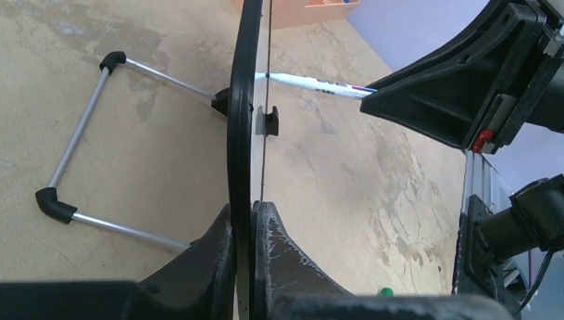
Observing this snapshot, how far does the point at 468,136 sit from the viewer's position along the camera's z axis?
283 millimetres

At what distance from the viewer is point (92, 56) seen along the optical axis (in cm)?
31.8

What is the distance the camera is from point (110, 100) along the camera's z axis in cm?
30.7

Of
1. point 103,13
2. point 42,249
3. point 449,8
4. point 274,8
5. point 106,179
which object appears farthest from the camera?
point 449,8

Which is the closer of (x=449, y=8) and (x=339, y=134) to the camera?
(x=339, y=134)

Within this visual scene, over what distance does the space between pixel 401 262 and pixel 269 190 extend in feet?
0.610

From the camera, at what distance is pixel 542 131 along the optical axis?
30.36 inches

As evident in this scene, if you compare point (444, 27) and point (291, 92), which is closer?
point (291, 92)

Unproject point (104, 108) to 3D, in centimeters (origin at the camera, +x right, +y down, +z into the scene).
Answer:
(-13.6, -4.0, 29.9)

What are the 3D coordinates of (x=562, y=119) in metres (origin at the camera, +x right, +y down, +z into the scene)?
(0.185, -0.027, 0.263)

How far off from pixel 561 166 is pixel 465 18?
349mm

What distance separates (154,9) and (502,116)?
13.22 inches

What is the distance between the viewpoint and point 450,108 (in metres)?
0.281

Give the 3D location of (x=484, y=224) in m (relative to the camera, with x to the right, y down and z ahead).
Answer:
(0.299, 0.094, 0.595)

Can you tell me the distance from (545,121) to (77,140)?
1.050 ft

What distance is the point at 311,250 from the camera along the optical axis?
368 millimetres

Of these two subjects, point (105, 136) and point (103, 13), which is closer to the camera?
point (105, 136)

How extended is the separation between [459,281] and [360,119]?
0.247 m

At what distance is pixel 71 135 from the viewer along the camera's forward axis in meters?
0.270

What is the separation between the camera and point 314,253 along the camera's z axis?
0.368m

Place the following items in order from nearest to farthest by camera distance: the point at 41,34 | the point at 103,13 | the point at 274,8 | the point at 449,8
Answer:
1. the point at 41,34
2. the point at 103,13
3. the point at 274,8
4. the point at 449,8

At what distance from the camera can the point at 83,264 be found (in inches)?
9.19

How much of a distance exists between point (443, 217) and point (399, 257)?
0.544 ft
